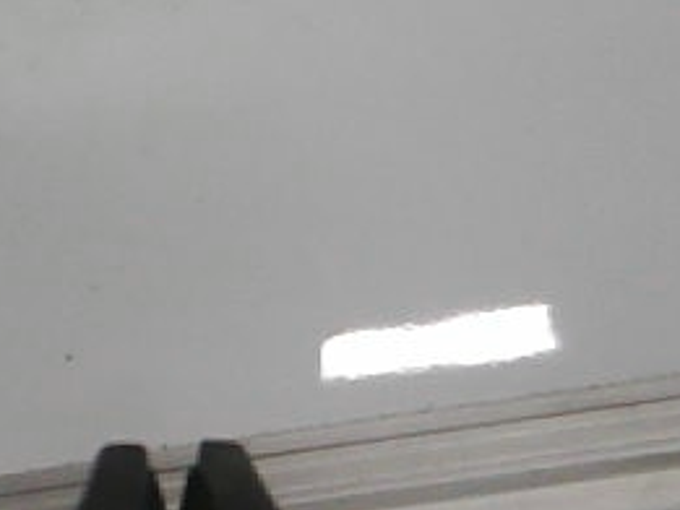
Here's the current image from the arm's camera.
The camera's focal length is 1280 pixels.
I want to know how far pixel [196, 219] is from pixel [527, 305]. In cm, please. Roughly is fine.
It's about 5 cm.
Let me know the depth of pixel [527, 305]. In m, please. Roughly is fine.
Estimated at 0.18 m.
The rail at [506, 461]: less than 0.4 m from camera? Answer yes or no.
Yes
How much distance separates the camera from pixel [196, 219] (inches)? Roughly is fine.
7 in from the camera.
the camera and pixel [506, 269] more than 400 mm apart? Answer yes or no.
No
